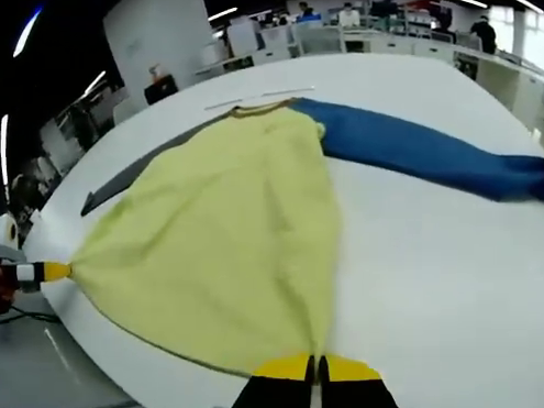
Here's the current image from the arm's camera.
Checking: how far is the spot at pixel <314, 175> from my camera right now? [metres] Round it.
0.22
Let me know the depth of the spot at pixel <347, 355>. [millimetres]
115
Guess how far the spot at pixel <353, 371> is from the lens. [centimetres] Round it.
7
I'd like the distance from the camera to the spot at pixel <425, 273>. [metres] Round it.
0.13
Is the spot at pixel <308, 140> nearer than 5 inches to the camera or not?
no
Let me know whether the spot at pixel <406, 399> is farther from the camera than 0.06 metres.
yes
